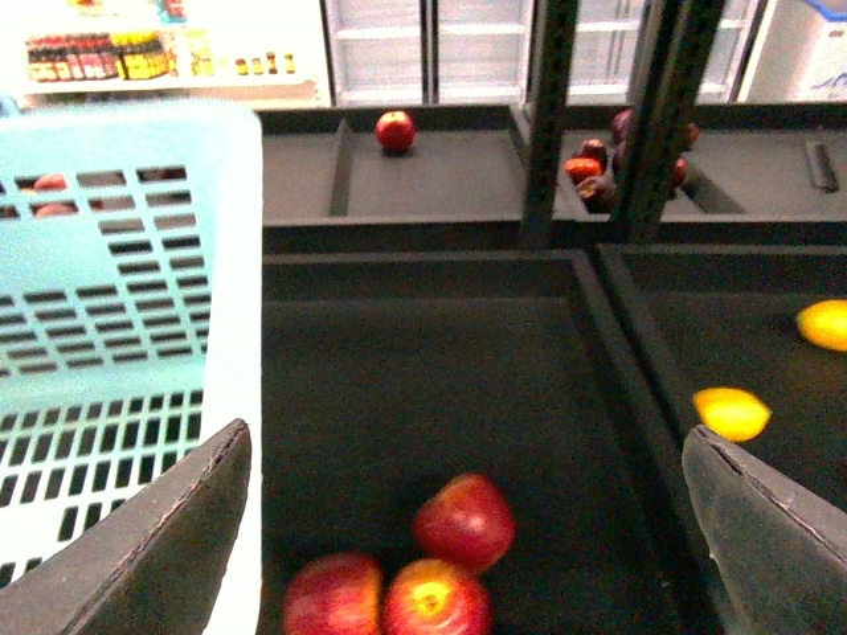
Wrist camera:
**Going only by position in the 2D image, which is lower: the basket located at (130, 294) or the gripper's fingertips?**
the gripper's fingertips

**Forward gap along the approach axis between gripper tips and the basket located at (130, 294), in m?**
0.222 m

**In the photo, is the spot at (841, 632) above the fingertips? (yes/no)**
no

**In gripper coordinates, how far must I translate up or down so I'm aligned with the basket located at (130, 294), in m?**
down: 0.082 m

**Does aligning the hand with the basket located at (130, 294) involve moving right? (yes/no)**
no

